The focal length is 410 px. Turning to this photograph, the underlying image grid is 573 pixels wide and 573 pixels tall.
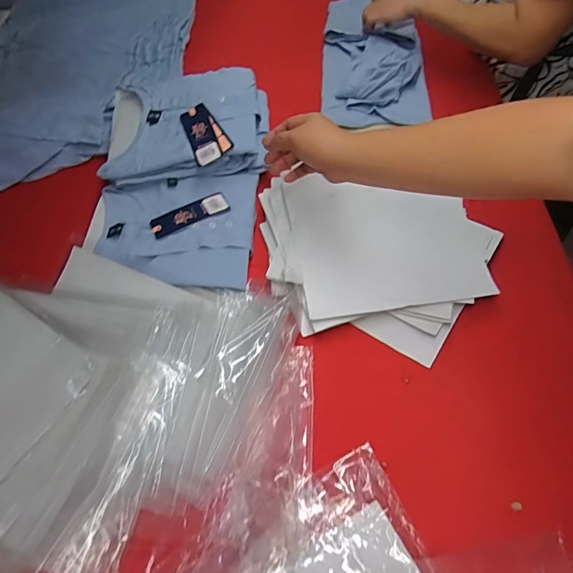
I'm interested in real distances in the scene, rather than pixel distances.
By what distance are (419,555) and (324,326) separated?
0.870 feet

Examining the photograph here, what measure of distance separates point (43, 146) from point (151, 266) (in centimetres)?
35.3

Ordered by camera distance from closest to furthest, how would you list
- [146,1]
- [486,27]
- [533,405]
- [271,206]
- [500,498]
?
[500,498], [533,405], [271,206], [486,27], [146,1]

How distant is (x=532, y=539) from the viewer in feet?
1.412

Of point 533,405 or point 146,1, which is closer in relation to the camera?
point 533,405

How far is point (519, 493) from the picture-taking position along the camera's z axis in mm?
457

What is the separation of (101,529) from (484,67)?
100.8 centimetres

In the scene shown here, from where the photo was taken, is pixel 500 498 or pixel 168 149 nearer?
pixel 500 498

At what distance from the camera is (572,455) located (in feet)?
1.570

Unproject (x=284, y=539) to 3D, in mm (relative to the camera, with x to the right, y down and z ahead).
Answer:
(-2, 265, 433)

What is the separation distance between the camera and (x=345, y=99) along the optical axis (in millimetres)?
788

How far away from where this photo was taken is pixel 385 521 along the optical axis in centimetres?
43.7

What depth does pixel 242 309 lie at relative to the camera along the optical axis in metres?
0.554

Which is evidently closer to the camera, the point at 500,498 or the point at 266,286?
the point at 500,498

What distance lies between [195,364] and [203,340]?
0.108 feet

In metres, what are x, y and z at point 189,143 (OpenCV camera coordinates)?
(-0.155, -0.228, 0.659)

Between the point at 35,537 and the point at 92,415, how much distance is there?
0.121 metres

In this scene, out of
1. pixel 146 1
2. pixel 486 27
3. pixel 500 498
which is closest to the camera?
pixel 500 498

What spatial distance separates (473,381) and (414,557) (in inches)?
8.40

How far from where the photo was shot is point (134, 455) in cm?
46.0

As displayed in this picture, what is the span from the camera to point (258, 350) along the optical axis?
48.4cm

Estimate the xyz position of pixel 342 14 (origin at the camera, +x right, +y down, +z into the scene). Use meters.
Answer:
(0.124, -0.603, 0.916)

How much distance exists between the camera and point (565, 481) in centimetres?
46.4
